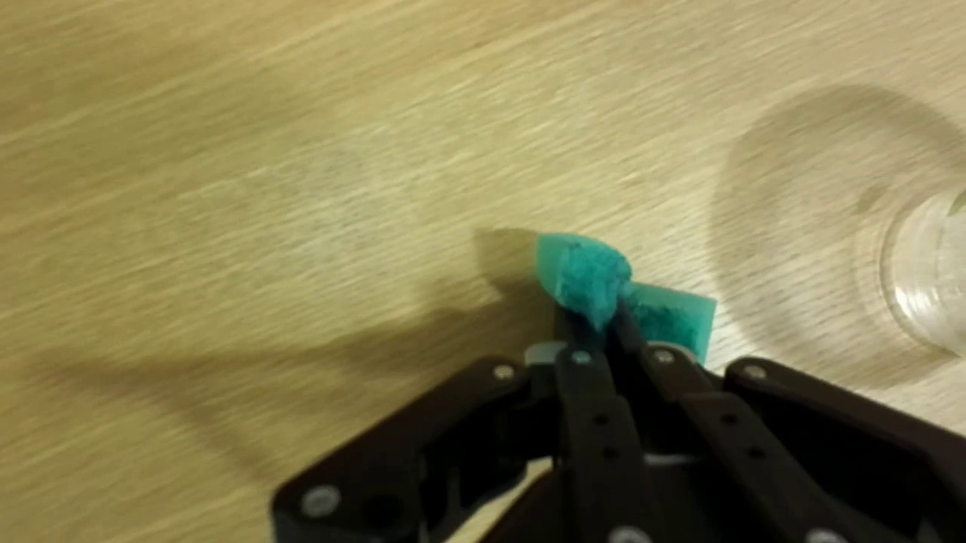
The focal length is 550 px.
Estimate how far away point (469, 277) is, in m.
0.177
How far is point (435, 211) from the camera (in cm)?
17.6
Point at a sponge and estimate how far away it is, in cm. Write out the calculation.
Position in the image: (582, 266)
Endpoints: (536, 253), (708, 342)
Span in pixels = sqrt((708 - 536)^2 + (342 - 253)^2) = 194 px
Actual span: about 5.9 cm
Depth = focal length * actual span / span in pixels = 550 * 5.9 / 194 = 16.7 cm
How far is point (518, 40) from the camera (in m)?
0.176
